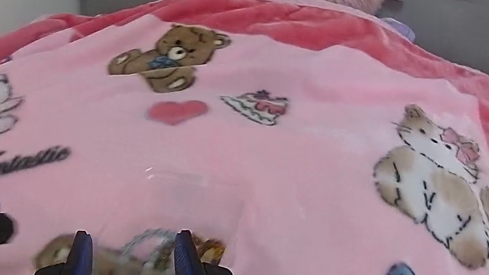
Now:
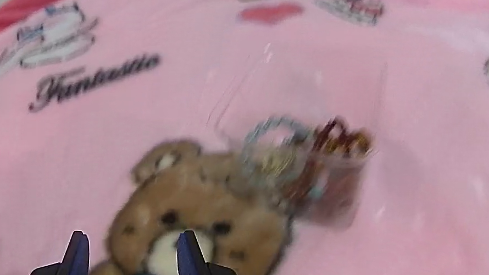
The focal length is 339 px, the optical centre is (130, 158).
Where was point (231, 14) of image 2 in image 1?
[140, 110]
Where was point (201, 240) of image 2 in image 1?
out of view
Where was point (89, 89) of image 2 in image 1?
[6, 174]
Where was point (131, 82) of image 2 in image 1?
[42, 172]
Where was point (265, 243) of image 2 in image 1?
out of view
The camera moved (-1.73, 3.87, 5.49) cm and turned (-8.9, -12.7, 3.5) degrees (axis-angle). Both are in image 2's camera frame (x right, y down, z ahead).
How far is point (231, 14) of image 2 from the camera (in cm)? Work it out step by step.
Same point in image 1: (140, 110)
Lens distortion: too large to triangulate
Depth ≈ 39.6 cm
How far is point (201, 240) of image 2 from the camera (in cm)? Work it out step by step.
Same point in image 1: out of view, so can't triangulate
Depth ≈ 20.4 cm
